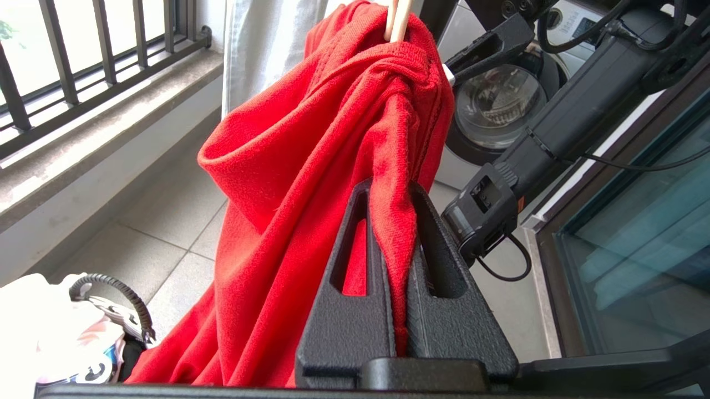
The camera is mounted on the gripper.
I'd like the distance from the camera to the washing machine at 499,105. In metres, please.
1.619 metres.
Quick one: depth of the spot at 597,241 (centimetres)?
143.2 centimetres.
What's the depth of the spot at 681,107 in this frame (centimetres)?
117.1 centimetres.
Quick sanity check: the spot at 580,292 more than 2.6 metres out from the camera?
No.
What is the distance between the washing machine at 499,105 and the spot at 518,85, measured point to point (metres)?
0.118 metres.
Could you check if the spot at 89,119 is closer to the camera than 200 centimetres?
Yes.
